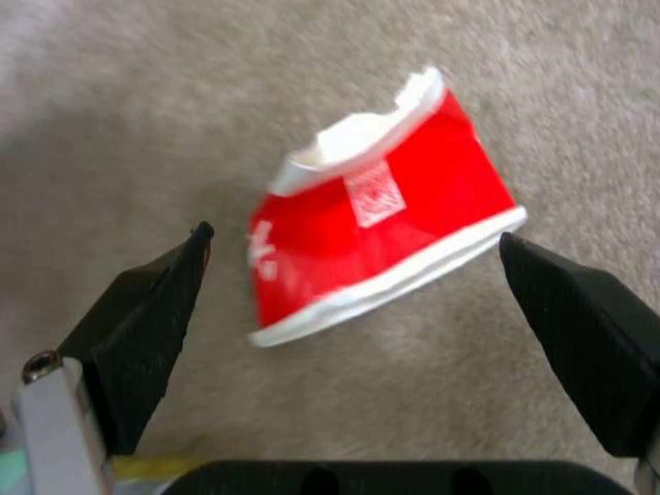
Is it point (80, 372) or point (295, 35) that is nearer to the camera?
point (80, 372)

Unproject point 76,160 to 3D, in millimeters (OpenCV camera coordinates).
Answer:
(-198, -49, 261)

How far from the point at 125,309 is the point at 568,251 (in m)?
0.22

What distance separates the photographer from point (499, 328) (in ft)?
0.62

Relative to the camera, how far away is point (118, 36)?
0.986 feet

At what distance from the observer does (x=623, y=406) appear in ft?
0.23

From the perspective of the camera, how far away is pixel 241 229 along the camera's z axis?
0.23 m

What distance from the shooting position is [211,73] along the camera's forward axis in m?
0.27

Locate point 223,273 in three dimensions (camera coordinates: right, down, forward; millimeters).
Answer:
(-69, 14, 217)

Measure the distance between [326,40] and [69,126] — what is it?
217 millimetres

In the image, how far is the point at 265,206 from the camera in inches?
8.16

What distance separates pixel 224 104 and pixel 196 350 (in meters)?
0.14

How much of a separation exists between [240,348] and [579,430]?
0.18 metres

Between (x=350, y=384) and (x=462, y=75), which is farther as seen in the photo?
(x=462, y=75)

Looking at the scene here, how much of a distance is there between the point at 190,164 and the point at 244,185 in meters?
0.04

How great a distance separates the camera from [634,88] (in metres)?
0.22

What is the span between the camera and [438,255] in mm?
184

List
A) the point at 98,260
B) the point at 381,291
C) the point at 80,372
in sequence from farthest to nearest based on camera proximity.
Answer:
1. the point at 98,260
2. the point at 381,291
3. the point at 80,372

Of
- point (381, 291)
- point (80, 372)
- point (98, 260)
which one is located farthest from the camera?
point (98, 260)

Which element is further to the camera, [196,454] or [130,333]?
[196,454]

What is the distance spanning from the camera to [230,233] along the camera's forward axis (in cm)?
22.6

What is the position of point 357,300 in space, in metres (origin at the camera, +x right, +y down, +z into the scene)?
(0.015, 0.023, 0.181)

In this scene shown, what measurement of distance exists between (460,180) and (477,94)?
0.07 meters
